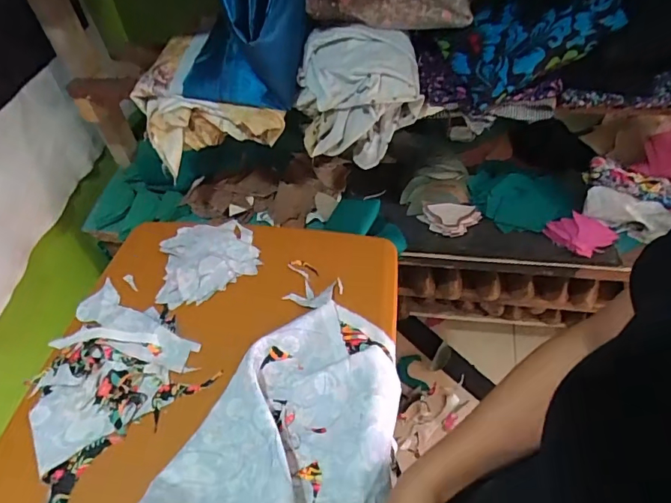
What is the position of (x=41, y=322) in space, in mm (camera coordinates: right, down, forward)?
(-585, 141, 955)

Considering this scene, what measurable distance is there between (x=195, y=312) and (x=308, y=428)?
25.7 centimetres

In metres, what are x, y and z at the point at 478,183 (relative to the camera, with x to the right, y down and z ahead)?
(0.286, -0.137, 0.963)

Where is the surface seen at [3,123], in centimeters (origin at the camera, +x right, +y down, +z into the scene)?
(-62.2, -24.1, 90.0)

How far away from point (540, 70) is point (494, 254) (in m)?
0.339

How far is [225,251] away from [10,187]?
1.536 ft

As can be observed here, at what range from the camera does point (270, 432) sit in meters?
0.532

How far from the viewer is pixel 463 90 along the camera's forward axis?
73.3 centimetres

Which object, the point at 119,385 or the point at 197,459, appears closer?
the point at 197,459

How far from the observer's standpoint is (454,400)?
1347 millimetres

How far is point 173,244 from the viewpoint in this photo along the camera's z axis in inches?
32.08

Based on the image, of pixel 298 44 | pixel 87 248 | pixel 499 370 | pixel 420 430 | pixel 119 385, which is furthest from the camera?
pixel 499 370

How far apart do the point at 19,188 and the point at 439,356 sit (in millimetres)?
1121

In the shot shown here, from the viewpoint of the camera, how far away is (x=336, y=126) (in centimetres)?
76.1

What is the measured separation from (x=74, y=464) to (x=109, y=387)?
9.8 centimetres

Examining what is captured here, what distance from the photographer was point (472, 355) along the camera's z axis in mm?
1510

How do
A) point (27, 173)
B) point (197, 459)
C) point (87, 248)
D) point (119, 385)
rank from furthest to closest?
point (87, 248), point (27, 173), point (119, 385), point (197, 459)

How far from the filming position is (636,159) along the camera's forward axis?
1.097m

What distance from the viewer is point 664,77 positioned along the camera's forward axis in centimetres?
71.4

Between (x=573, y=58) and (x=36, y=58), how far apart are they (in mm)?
938

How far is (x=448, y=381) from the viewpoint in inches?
54.54

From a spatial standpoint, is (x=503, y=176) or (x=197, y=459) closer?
(x=197, y=459)

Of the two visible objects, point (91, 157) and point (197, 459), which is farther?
point (91, 157)
